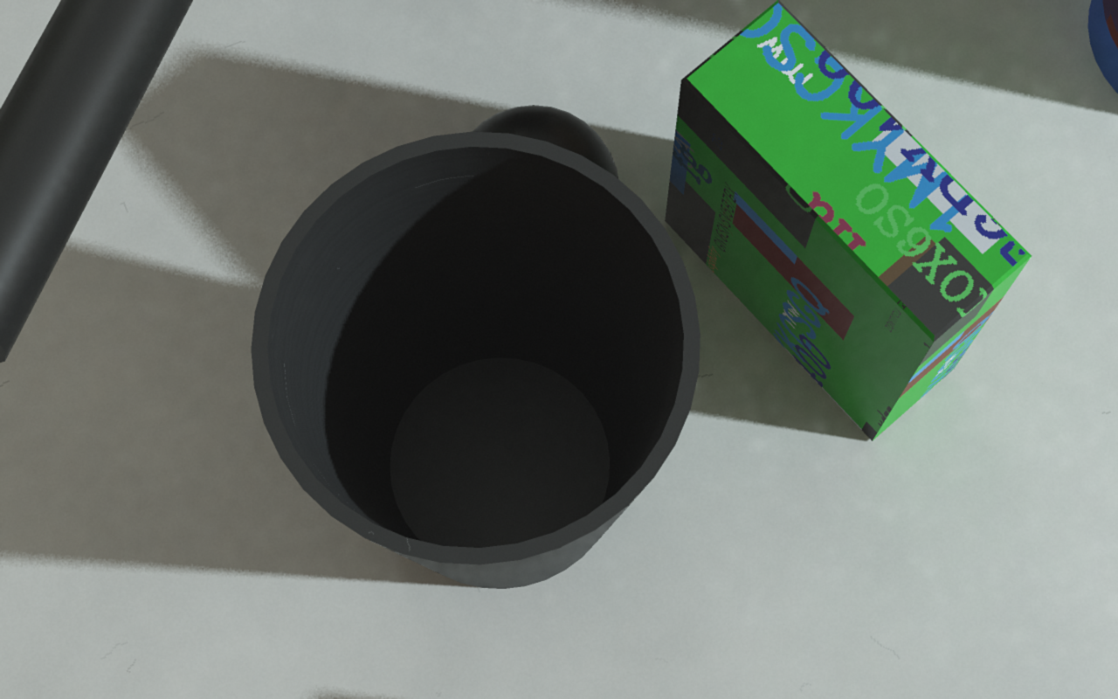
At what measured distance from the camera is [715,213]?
44.2cm

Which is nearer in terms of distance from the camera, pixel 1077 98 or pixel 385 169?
pixel 385 169

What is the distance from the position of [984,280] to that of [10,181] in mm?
184

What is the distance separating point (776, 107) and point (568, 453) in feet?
0.350

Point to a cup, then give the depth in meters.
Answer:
[477, 354], 0.465 meters

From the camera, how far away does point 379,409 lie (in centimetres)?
44.7

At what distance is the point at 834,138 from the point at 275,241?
152mm

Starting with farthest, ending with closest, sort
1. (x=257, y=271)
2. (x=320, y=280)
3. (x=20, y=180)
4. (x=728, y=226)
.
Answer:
1. (x=257, y=271)
2. (x=728, y=226)
3. (x=320, y=280)
4. (x=20, y=180)

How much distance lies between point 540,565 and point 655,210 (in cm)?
12.3

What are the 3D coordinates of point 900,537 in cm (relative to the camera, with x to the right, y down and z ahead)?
(7.9, 4.3, 46.0)

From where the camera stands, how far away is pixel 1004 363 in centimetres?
47.1

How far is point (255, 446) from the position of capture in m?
0.468

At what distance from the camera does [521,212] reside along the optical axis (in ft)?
1.295

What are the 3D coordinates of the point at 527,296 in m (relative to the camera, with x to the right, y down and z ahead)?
(-0.007, -0.011, 0.433)

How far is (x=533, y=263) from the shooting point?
0.416 m

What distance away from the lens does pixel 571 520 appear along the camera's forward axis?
1.502ft

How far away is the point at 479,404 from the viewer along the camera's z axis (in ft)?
1.527
